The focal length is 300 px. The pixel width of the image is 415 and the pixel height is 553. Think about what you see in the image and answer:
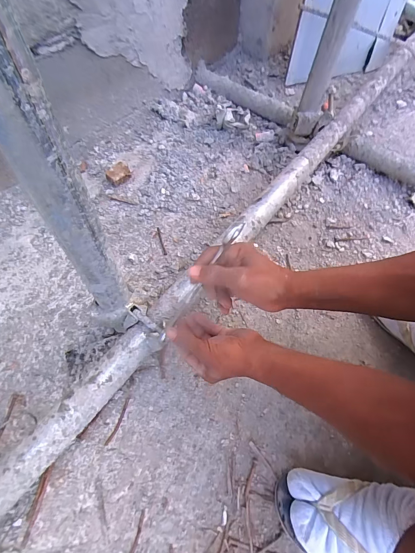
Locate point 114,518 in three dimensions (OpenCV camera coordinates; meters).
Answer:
(-0.128, 0.334, 0.414)

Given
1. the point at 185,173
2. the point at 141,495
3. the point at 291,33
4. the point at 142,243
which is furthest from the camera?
the point at 291,33

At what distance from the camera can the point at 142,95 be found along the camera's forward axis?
2.535ft

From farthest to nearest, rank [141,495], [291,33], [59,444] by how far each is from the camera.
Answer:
[291,33], [141,495], [59,444]

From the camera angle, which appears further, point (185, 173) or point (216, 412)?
point (185, 173)

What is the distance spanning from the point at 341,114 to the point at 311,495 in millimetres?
770

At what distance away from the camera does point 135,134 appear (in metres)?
0.796

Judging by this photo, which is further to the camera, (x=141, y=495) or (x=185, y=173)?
(x=185, y=173)

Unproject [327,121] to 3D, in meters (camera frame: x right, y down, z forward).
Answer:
(0.282, -0.365, 0.706)

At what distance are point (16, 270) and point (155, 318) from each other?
0.340 meters

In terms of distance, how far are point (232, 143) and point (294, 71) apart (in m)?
0.357

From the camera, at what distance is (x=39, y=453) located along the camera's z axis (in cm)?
35.8

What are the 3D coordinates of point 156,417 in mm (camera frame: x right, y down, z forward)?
(-81, 224, 479)

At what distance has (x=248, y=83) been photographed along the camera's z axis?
93.5 centimetres

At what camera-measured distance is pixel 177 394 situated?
1.631 ft

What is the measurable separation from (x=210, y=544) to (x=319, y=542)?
0.470 feet

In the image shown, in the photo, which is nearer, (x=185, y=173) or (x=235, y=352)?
(x=235, y=352)

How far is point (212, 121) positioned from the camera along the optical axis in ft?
2.628

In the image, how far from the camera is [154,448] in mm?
459

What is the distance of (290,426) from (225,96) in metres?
0.848

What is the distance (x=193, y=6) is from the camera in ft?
2.426

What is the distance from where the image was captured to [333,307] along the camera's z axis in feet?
1.166

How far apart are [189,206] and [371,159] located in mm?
474
